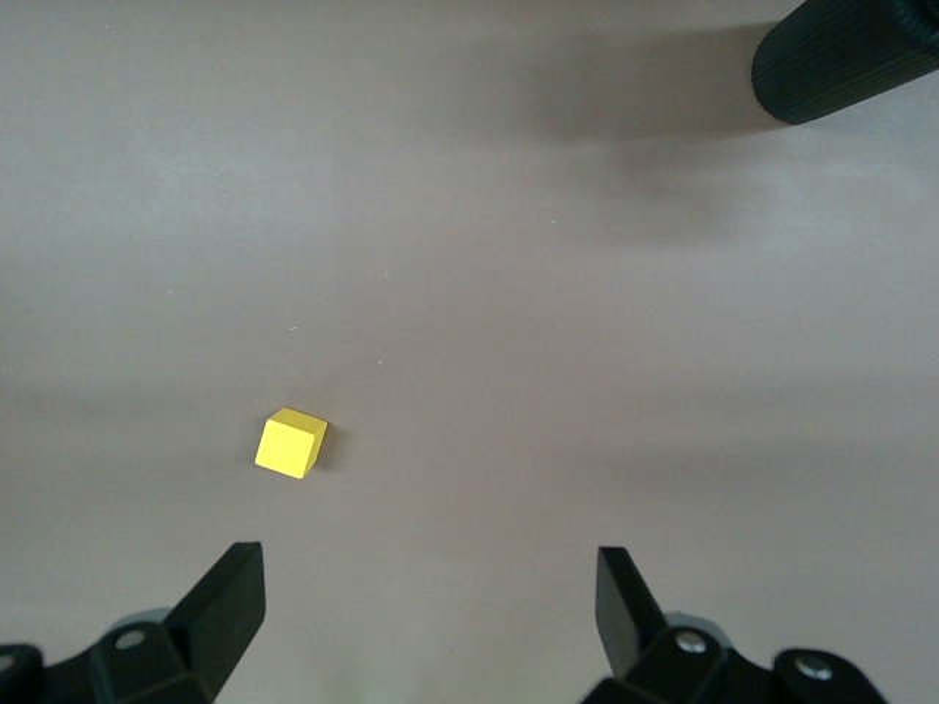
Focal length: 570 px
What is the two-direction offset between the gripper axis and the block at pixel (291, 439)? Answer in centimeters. Move 16.3 centimeters left and 6.8 centimeters down.
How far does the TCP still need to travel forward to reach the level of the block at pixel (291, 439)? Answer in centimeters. 38.5 centimeters more.
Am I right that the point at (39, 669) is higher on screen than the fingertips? No.
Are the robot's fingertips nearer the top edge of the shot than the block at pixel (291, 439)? No.
